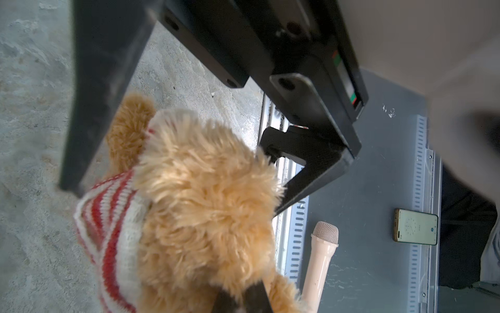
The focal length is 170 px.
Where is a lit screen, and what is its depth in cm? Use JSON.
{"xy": [415, 227], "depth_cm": 47.5}
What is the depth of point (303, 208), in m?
0.373
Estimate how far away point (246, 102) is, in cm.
35.1
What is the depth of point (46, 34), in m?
0.260
